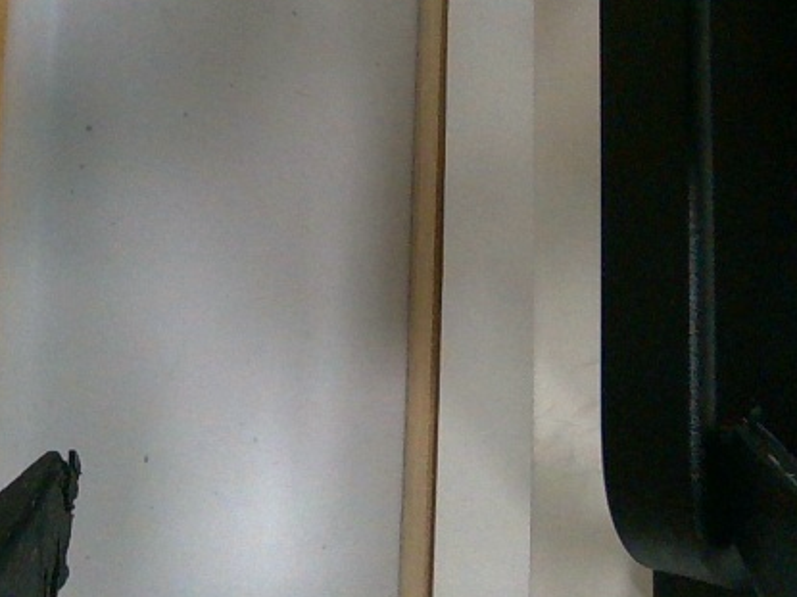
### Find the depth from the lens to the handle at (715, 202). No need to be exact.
9 cm

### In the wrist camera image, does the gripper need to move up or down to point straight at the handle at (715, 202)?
Up

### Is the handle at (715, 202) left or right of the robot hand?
Right

